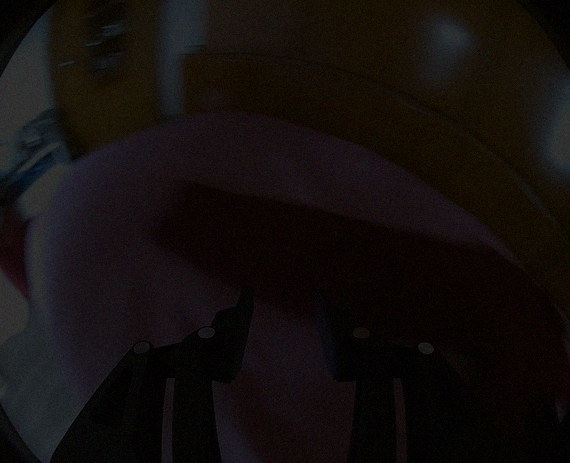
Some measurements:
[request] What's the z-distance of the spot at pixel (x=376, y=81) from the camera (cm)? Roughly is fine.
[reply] 32
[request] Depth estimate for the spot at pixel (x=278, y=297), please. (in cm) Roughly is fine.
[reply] 17
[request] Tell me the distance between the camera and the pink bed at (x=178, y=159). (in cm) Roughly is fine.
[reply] 27
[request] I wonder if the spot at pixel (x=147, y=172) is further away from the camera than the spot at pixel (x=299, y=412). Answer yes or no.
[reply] Yes.
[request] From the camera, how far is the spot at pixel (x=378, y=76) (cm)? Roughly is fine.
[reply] 31
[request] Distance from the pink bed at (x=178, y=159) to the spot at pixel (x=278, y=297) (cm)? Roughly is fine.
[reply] 23
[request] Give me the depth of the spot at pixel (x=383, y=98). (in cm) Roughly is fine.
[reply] 33
